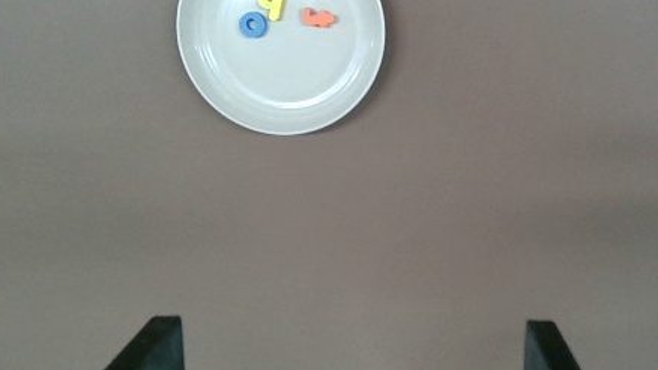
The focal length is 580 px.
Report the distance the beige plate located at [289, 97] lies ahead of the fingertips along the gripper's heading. Projected onto the approach axis, the distance from the fingertips to the beige plate comes to 426 mm.
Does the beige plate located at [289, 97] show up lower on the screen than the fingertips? No.
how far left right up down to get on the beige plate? In its own frame, the gripper should go toward the beige plate by 93 mm left and 35 mm up.
